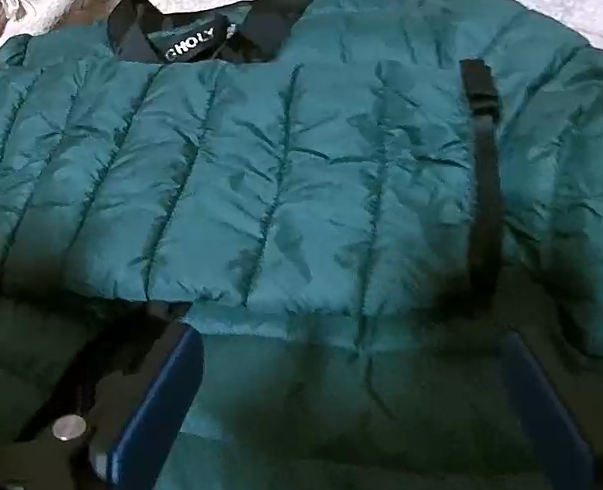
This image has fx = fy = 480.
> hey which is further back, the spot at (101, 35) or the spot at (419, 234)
The spot at (101, 35)
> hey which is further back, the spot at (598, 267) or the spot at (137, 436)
The spot at (598, 267)
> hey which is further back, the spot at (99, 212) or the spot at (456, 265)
The spot at (99, 212)
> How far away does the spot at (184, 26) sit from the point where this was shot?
Roughly 29.0 centimeters
